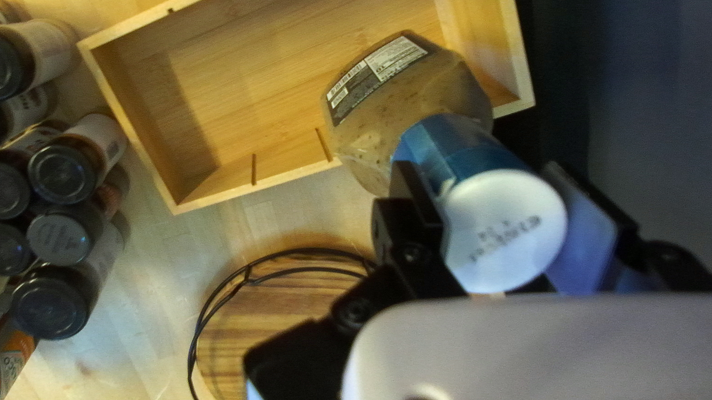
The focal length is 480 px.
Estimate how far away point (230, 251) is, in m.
0.477
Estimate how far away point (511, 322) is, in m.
0.076
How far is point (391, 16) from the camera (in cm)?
39.5
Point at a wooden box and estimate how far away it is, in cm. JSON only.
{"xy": [256, 76], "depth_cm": 40.5}
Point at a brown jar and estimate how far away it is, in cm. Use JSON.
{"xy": [411, 98], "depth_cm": 20.8}
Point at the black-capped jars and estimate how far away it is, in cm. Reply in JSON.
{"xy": [61, 171], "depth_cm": 32.2}
